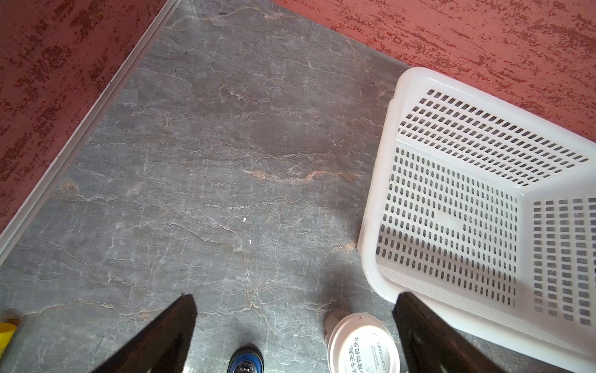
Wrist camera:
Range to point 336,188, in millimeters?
Around 323 mm.
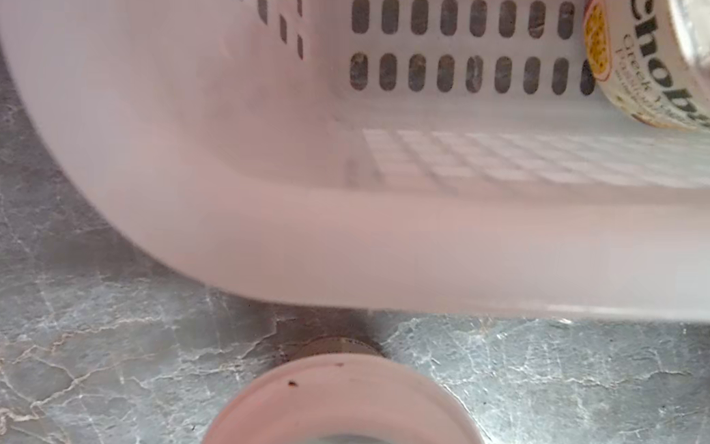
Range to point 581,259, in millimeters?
Around 62 mm.
